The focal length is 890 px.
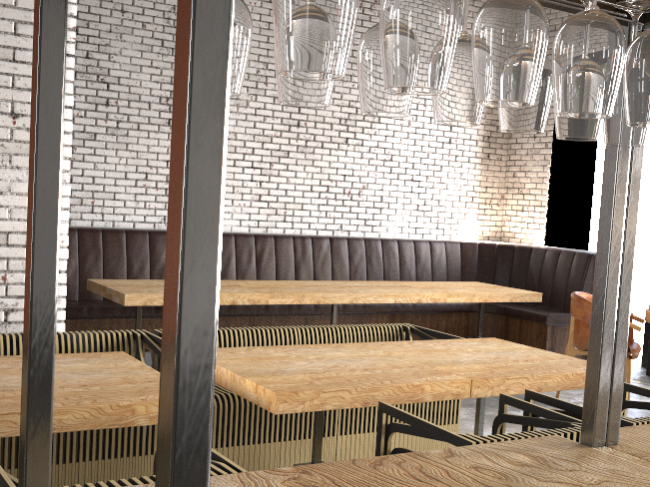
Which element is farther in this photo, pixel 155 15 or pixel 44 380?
pixel 155 15

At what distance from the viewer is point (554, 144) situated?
34.2 feet

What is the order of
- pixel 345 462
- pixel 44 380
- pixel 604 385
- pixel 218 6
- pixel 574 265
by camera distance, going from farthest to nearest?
pixel 574 265 > pixel 604 385 > pixel 345 462 > pixel 44 380 > pixel 218 6

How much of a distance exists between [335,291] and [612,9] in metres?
5.83

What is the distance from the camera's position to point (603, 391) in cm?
188

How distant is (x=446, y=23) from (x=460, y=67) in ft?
1.29

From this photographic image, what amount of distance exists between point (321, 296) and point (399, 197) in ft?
10.8

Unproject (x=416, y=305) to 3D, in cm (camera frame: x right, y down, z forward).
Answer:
(97, 66, 929)

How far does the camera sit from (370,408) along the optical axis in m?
5.18

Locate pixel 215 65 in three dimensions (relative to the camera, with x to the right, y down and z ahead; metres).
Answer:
(-0.09, -0.15, 0.77)

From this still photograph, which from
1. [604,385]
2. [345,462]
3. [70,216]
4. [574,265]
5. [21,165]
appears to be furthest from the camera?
[574,265]

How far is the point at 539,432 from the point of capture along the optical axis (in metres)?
3.26

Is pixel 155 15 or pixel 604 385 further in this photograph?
pixel 155 15

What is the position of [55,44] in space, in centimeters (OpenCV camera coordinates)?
(-38, -28, 126)

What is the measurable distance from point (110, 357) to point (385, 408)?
52.0 inches

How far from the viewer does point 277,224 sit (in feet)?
31.2

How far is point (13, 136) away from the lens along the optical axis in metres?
4.71

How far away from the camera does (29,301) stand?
1.27 meters

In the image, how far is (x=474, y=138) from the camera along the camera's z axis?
10794 millimetres

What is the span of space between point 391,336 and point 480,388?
6.03ft

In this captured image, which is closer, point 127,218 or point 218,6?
point 218,6

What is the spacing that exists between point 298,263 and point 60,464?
16.4 ft

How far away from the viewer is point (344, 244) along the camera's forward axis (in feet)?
30.9
